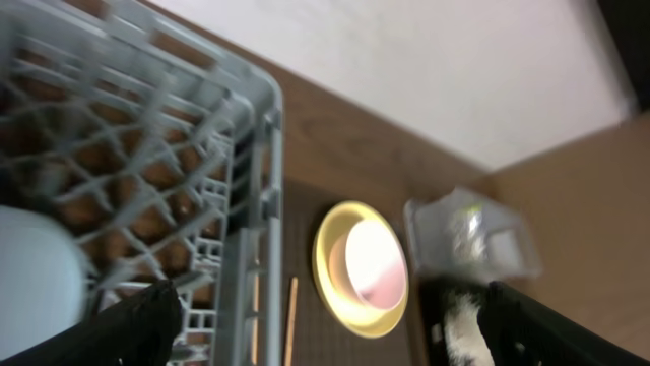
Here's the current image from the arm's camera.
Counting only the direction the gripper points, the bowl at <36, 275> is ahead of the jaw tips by 6.5 centimeters.
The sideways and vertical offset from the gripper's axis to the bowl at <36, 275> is 15.6 centimeters to the left and 4.9 centimeters down.
